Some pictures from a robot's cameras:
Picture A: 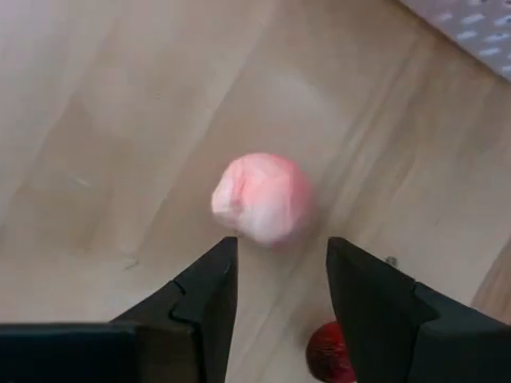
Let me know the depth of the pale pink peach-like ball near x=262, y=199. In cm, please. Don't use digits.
twelve centimetres
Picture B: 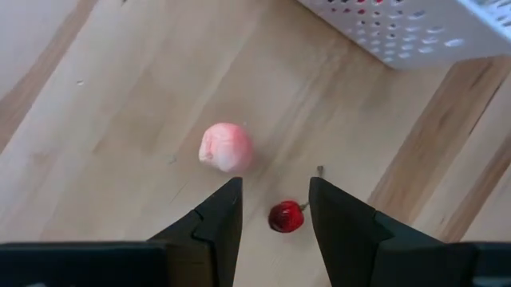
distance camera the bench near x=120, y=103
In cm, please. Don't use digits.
sixteen centimetres
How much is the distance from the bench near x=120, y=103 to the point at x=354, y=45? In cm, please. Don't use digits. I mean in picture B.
sixteen centimetres
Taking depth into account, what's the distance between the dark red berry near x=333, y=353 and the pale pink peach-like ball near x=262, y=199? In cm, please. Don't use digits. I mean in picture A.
six centimetres
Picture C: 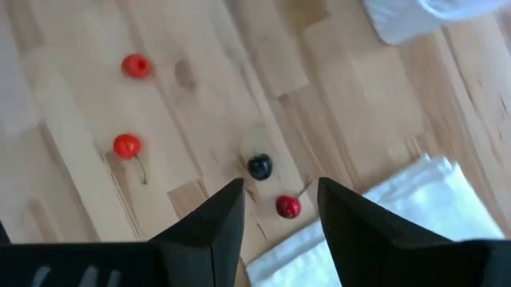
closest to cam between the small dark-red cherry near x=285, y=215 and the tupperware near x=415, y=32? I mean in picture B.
the tupperware
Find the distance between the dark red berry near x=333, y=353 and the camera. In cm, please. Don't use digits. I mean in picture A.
twelve centimetres
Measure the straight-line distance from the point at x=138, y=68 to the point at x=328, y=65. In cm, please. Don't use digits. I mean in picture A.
seven centimetres
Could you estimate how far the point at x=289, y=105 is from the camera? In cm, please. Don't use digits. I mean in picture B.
eighteen centimetres
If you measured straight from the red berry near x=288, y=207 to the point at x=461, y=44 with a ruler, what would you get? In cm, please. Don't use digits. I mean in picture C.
twenty-two centimetres
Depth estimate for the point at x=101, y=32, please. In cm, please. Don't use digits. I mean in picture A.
twelve centimetres
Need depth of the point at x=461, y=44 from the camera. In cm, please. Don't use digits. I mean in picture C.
twenty-four centimetres
